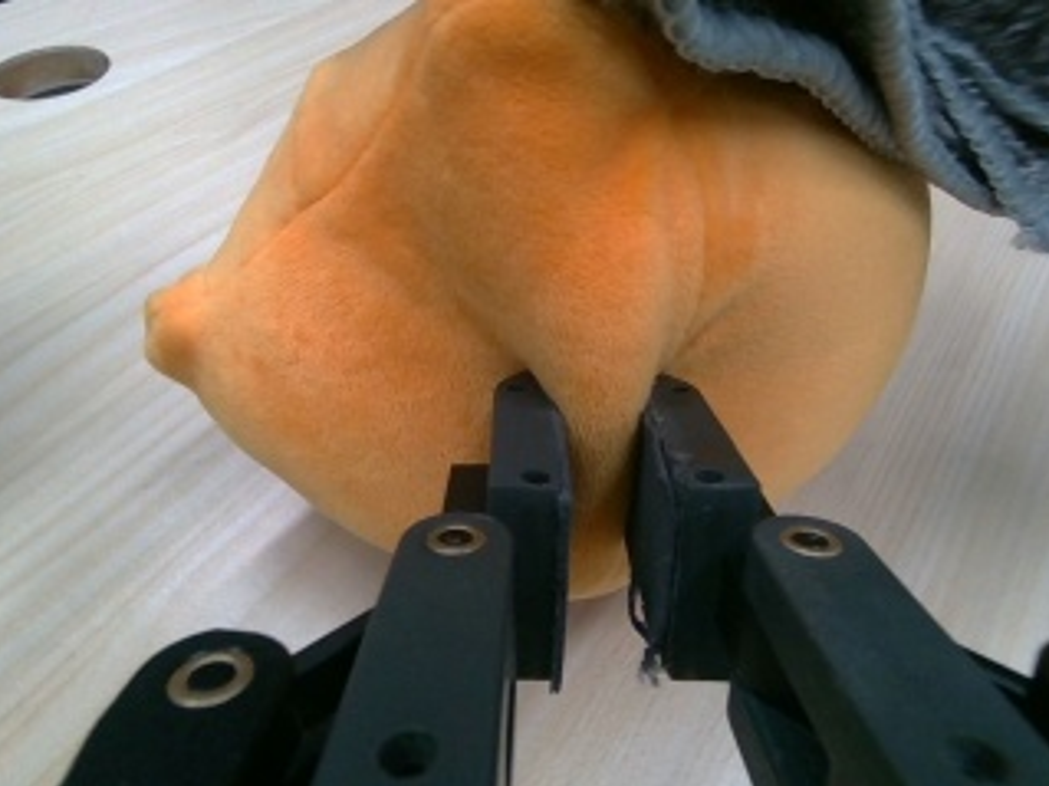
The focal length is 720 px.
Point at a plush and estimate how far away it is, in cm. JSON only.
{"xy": [547, 205], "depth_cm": 10.5}
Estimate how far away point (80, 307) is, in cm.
21.4
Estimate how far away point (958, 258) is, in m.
0.241
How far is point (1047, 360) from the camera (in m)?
0.211
